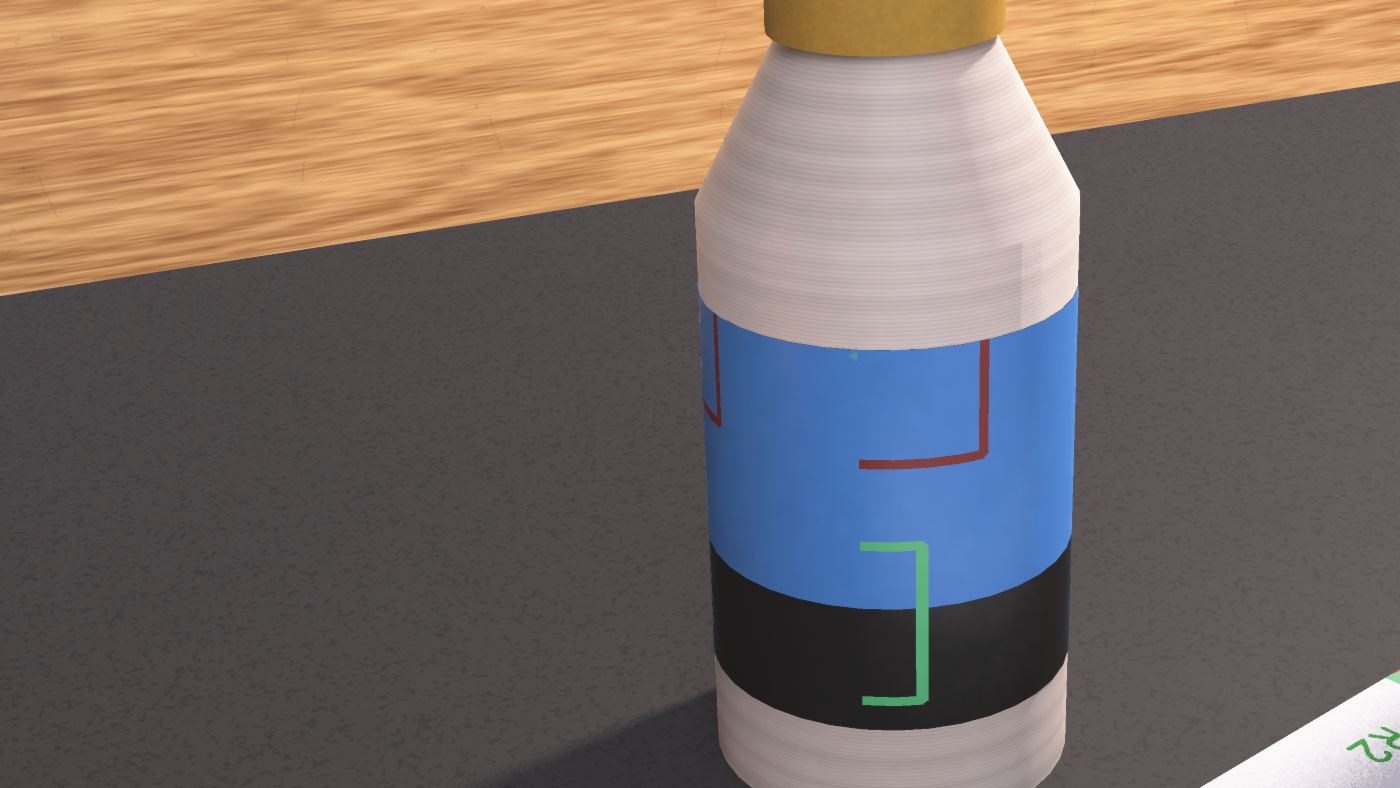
How far off is the surface at x=1052, y=459 from whoever took this picture? Give it in cm. Just the number. 28.1
So how far is the surface at x=837, y=750 from the surface at x=982, y=696? Give it in cm. Just the number. 2.0
Tell me how far it is between the surface at x=1017, y=255 and the surface at x=772, y=465. Give it in cm. Just the number. 4.1
Report the depth value at the surface at x=869, y=538. Give it in cm. Just the number. 27.5
please estimate depth for the surface at x=772, y=465
Give it in cm. Just the number. 27.7
how far between the surface at x=981, y=318 and the surface at x=1052, y=459
Give it in cm. Just the number. 2.6
